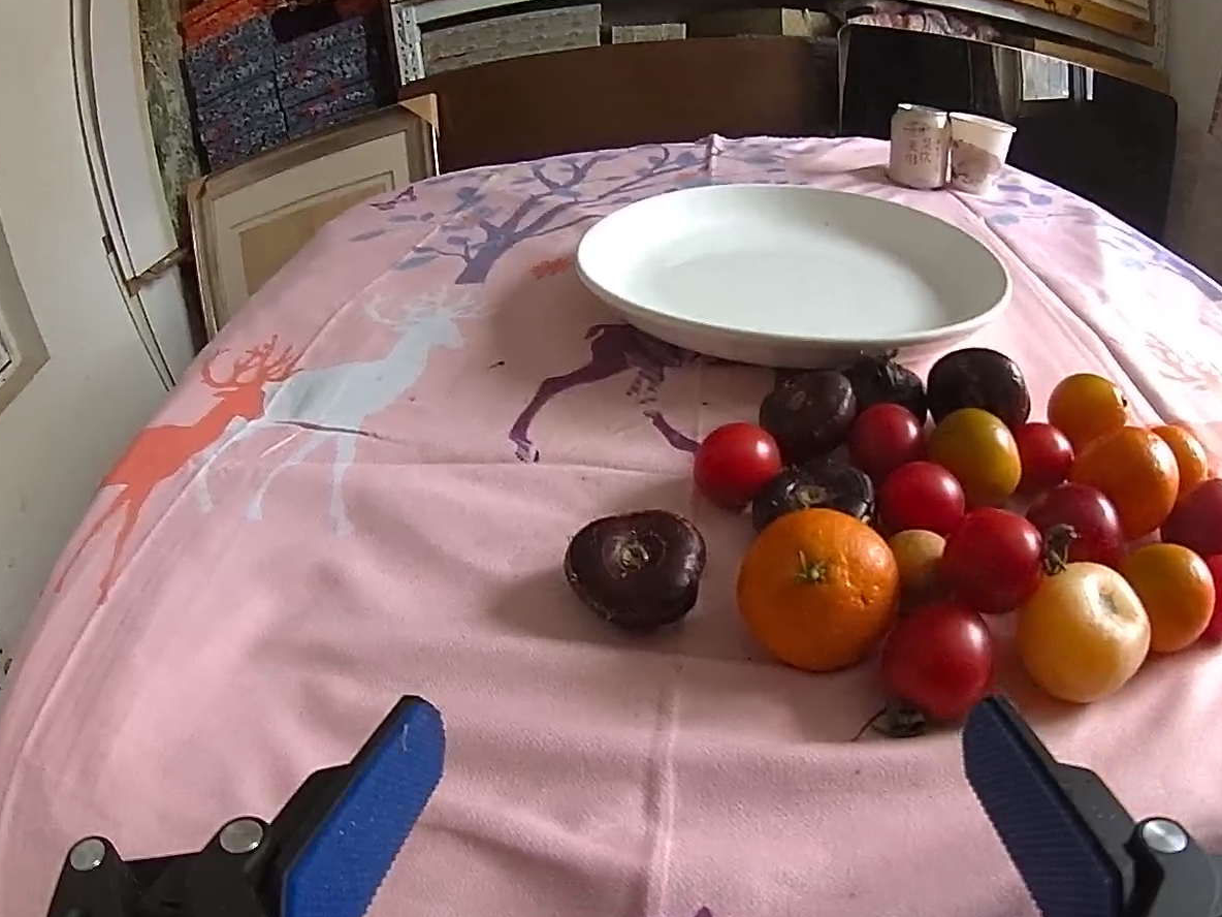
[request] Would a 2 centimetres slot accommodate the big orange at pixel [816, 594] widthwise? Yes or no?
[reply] No
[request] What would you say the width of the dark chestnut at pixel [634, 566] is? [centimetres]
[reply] 4.3 centimetres
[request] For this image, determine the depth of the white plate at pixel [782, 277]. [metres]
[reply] 0.382 metres
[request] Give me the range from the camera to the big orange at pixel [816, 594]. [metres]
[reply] 0.163 metres
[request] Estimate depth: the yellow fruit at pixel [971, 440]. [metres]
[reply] 0.215 metres
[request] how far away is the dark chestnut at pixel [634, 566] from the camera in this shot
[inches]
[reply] 7.5 inches
